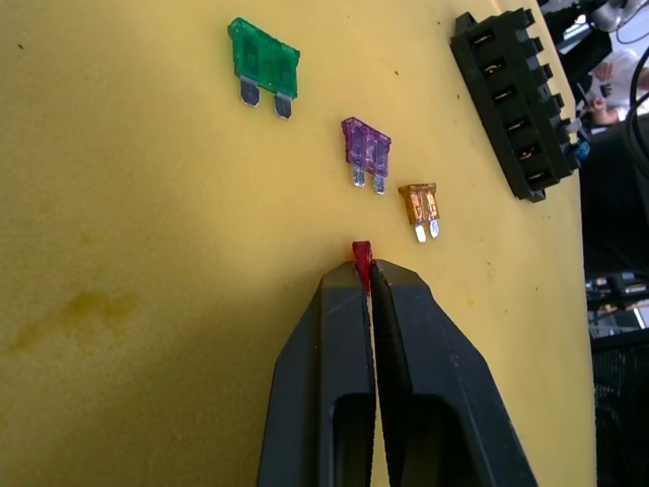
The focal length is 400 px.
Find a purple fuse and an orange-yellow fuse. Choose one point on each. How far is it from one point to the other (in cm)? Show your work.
Purple fuse: pixel (366, 144), depth ≈ 12.2 cm
Orange-yellow fuse: pixel (422, 210), depth ≈ 13.6 cm
Difference in the image plane ≈ 2.8 cm
Depth difference = 13.6 - 12.2 = 1.4 cm
Straight-line distance = sqrt(difference in the image plane^2 + depth difference^2) = sqrt(2.8^2 + 1.4^2) = 3.1 cm
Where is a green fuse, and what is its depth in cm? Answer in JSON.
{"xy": [265, 61], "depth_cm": 9.9}
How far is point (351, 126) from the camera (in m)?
0.117
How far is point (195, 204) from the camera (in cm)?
7.8
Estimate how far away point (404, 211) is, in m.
0.133
